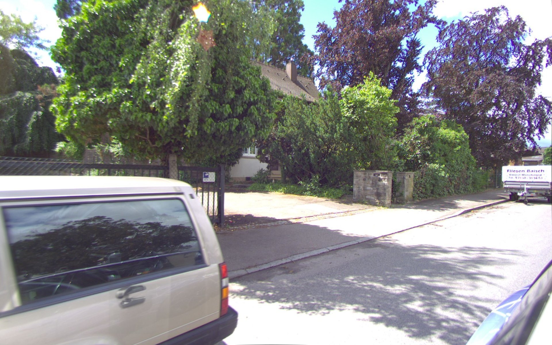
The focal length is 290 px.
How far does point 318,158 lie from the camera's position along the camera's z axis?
13.2m

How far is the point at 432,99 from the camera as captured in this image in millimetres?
28034

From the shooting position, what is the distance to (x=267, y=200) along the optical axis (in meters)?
10.9

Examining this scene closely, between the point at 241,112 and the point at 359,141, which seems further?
the point at 359,141

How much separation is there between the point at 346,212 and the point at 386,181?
272cm

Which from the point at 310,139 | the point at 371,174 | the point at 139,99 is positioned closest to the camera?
the point at 139,99

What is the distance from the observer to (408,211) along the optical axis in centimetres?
990

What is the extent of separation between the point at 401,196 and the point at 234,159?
8569mm

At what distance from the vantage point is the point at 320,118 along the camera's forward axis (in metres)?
12.3

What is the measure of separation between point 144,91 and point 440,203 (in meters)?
11.7

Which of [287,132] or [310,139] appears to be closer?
[310,139]

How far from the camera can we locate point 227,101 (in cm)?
544

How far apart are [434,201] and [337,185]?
4145 mm

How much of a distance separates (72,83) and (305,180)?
35.4ft

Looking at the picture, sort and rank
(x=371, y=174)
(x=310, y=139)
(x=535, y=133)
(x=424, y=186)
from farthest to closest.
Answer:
(x=535, y=133), (x=424, y=186), (x=310, y=139), (x=371, y=174)

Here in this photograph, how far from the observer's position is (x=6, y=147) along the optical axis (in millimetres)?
21217

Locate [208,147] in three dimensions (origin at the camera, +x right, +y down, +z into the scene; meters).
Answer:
(-1.38, -0.46, 6.21)

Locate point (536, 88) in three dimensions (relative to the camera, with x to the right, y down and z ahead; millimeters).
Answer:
(16851, -4930, 18226)

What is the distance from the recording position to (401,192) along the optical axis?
12.2 metres

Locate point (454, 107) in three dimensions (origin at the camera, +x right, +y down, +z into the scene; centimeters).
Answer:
(1462, -475, 2286)

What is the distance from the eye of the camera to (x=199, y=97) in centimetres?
421

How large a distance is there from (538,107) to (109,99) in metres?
25.3
